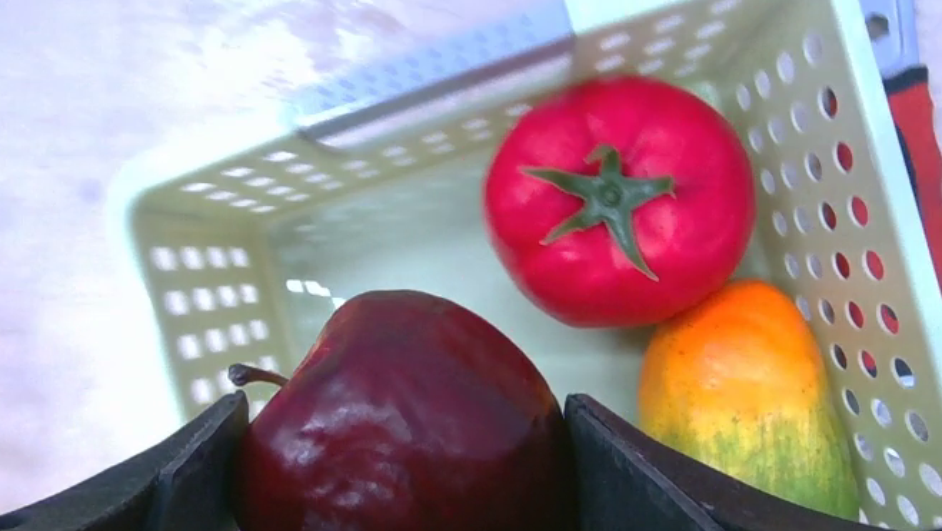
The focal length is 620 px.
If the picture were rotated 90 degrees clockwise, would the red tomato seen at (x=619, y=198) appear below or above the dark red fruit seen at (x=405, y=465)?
Below.
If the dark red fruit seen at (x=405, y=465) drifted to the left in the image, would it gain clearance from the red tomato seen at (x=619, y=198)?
Yes.
